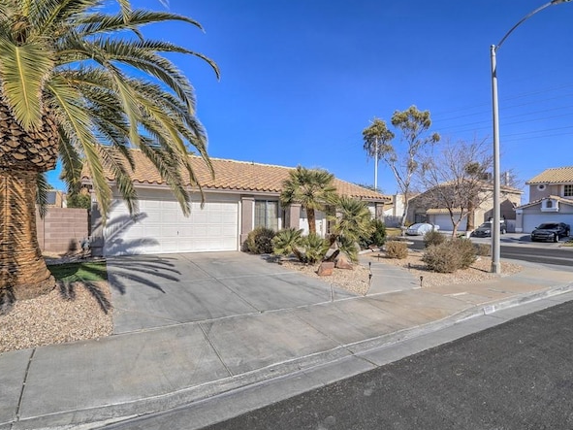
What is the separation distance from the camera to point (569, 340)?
5.55 m

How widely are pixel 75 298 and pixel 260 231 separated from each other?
8487 millimetres

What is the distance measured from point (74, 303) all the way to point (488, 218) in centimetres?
4685

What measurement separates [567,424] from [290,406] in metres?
2.73

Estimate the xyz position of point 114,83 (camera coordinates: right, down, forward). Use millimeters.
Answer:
(-2580, -1968, 5019)

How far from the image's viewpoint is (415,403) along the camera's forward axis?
3.61 m

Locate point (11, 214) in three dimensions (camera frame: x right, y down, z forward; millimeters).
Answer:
(-4701, -16, 5693)

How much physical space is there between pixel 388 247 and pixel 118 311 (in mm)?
11372

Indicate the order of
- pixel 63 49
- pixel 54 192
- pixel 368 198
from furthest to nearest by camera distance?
pixel 54 192 → pixel 368 198 → pixel 63 49

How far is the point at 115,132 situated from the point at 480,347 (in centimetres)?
841

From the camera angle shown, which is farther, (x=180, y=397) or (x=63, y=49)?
(x=63, y=49)

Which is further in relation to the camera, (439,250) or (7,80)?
(439,250)

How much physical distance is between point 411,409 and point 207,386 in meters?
2.27

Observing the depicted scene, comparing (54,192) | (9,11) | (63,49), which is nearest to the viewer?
(9,11)

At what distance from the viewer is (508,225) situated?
39438 mm

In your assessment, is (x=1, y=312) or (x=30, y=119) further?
(x=1, y=312)

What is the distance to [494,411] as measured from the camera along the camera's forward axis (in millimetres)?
3484

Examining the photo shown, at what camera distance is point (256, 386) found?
4.05 metres

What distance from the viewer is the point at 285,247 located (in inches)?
432

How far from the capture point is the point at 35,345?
4.68 m

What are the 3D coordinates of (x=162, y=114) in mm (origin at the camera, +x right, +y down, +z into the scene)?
(-2121, -1723, 5707)

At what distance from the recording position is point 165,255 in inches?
509

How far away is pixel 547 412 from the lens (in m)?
3.48
